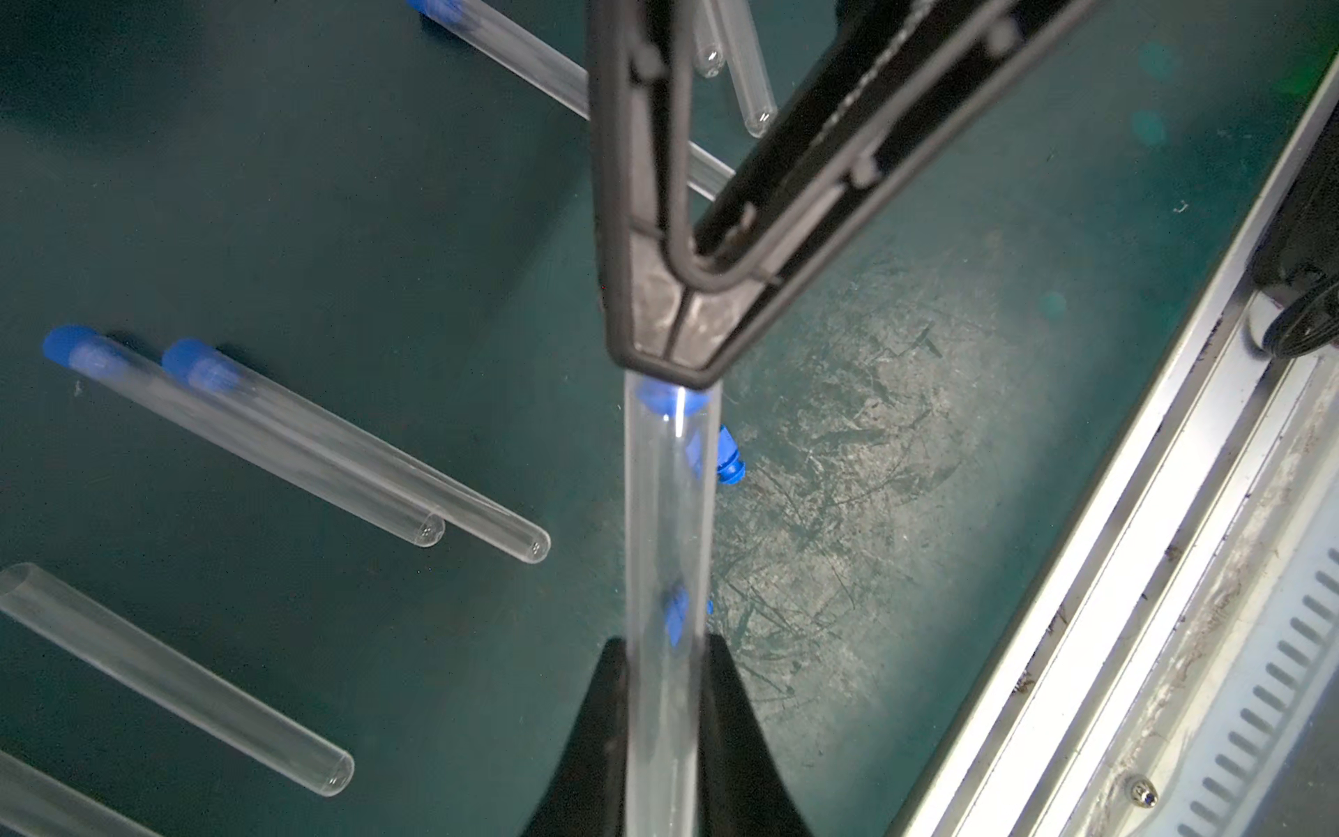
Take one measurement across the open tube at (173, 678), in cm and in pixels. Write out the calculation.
Physical size ≈ 2.0 cm
Edge pixels: (158, 705), (186, 657)
Size in the image = √((186 - 158)² + (705 - 657)²) = 56 px
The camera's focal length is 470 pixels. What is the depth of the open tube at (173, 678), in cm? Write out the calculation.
Distance = focal length · physical size / size in the image = 470 · 2.0 / 56 = 16.8 cm
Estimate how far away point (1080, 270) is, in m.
0.20
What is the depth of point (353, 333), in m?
0.19
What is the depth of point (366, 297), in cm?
18.7
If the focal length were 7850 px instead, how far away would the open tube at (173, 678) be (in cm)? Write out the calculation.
Distance = focal length · physical size / size in the image = 7850 · 2.0 / 56 = 280.4 cm
